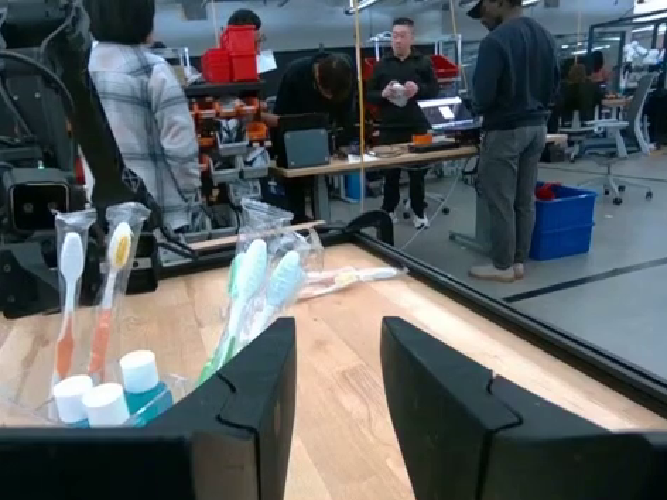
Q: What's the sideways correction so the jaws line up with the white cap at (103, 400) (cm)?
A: 11.9 left
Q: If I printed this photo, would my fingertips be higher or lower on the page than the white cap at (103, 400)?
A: higher
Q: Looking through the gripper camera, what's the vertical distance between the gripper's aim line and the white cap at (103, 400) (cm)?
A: 11.1 down
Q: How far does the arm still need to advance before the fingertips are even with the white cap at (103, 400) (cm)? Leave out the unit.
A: 11.6
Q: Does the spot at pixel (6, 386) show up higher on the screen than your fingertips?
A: no
